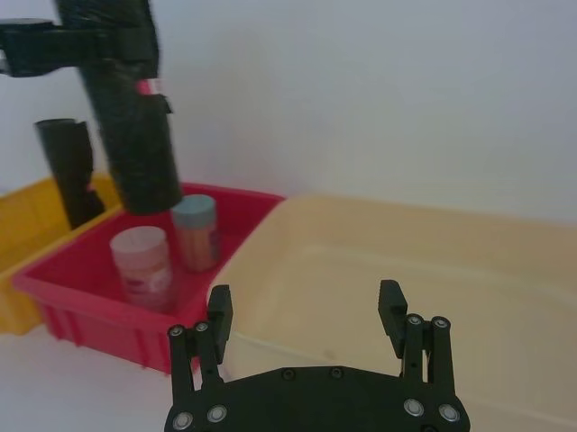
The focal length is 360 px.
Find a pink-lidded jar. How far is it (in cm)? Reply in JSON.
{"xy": [141, 256], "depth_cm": 31.8}
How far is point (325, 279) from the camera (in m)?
0.410
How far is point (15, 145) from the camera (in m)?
0.564
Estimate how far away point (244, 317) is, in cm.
34.1
